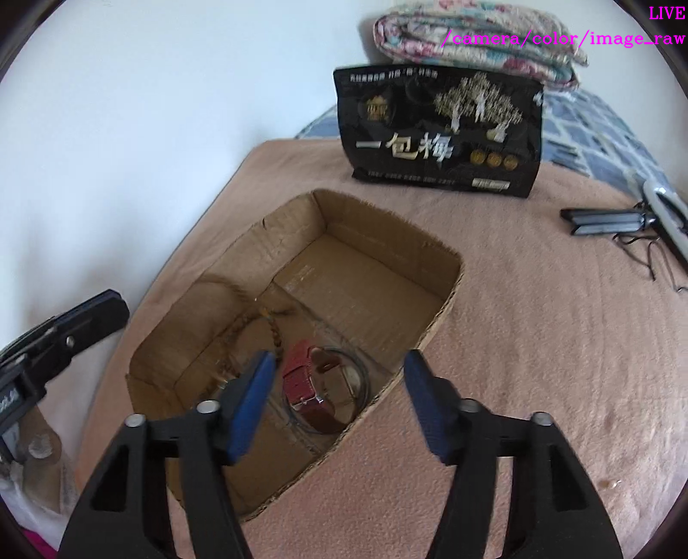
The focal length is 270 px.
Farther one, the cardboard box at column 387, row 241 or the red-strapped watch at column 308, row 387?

the cardboard box

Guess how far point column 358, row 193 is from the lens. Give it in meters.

0.320 m

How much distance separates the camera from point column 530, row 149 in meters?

0.203 m

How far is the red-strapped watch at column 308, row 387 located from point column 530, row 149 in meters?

0.312 m

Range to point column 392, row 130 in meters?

0.256 m

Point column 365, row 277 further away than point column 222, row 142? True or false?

false

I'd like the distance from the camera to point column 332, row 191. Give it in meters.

0.232 m

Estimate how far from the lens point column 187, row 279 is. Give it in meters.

0.313 m

